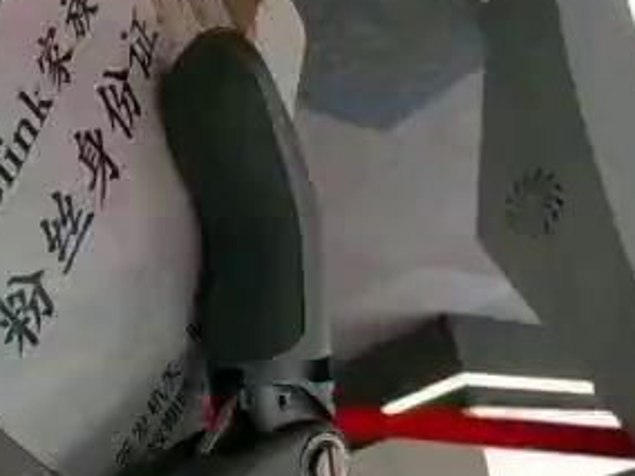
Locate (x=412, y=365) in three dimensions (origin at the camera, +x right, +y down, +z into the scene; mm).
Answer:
(311, 430, 3253)

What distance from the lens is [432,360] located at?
321.0cm

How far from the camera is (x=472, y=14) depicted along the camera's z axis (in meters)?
1.741

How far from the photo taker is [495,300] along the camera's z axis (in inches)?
125.06

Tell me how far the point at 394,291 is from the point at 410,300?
125 mm

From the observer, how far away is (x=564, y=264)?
3.986ft

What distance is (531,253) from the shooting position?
1261mm

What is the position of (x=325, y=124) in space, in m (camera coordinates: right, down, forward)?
(0.011, -0.226, 1.964)

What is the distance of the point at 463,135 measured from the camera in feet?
7.012

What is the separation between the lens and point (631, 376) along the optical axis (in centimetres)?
111.8

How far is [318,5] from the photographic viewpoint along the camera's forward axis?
1.631 meters
